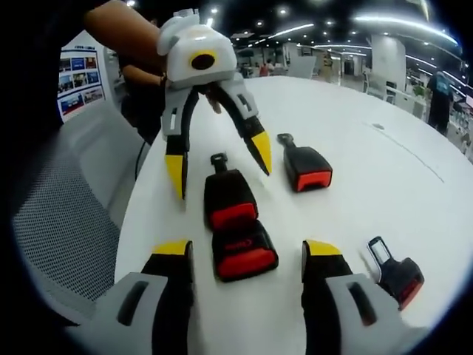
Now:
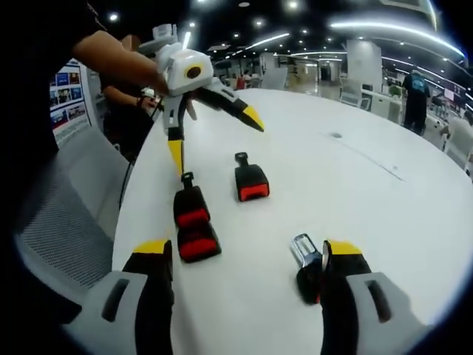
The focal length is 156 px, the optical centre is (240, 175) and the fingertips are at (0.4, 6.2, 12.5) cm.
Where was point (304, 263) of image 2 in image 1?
[380, 274]
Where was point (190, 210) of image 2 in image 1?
[230, 204]
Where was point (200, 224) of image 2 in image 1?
[247, 225]
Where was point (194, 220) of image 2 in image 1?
[236, 218]
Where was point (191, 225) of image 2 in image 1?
[233, 225]
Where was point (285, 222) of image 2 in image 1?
[352, 220]
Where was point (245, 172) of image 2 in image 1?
[301, 155]
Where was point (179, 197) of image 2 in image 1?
[212, 183]
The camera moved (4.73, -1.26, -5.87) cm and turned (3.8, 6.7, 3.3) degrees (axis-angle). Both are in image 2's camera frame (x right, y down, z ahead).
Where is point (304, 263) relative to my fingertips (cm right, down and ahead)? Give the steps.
Match in image 1: (380, 274)
Lens distortion: too large to triangulate
Depth by eye ≈ 14.2 cm
Right of the camera ≈ 7.0 cm
Down from the camera ≈ 9.7 cm
From the fingertips = (right, down, depth) − fingertips = (7.0, 9.7, 14.2) − (0.4, 6.2, 12.5) = (6.6, 3.5, 1.7) cm
Would the fingertips close on that exact spot? no
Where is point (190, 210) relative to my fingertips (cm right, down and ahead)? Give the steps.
Match in image 1: (230, 204)
Lens distortion: too large to triangulate
Depth by eye ≈ 20.4 cm
Right of the camera ≈ -6.9 cm
Down from the camera ≈ 4.8 cm
From the fingertips = (right, down, depth) − fingertips = (-6.9, 4.8, 20.4) − (0.4, 6.2, 12.5) = (-7.3, -1.4, 7.9) cm
Would the fingertips close on that exact spot? no
